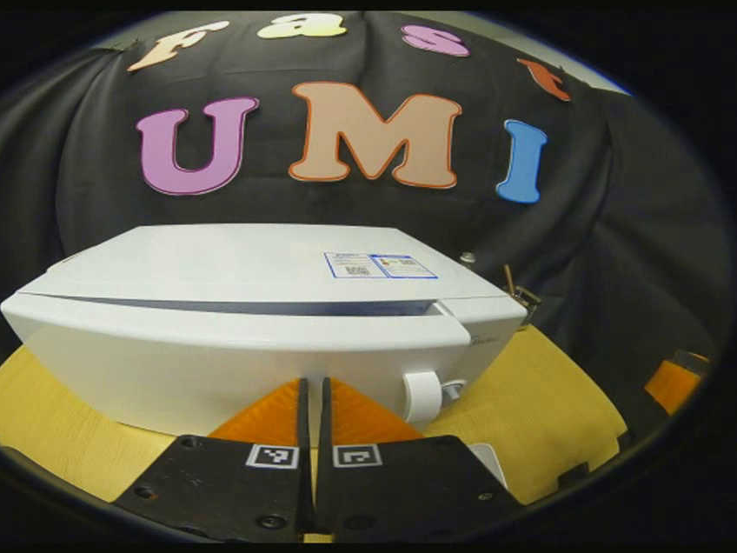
Tell me which of the white microwave located at <248, 329> and the round white knob located at <422, 396> sits nearer to the lens.

white microwave

Tell me which of the spot at pixel <93, 240> and the spot at pixel <185, 328> sits nearer to the lens.

spot at pixel <185, 328>

Tell me which of the spot at pixel <121, 171> and the spot at pixel <424, 292> sits nearer to the lens.

spot at pixel <424, 292>

Tell me which of the spot at pixel <150, 256> and the spot at pixel <255, 161> sits nearer to the lens.

spot at pixel <150, 256>

Tell me how far into the scene the spot at pixel <257, 420> sits, measured from the camera. (in centimetres) Just the number.

9.3

Tell me the distance between the white microwave located at <248, 329> and the round white knob located at <422, 396>. (in centimetres) Just the number.

11.0

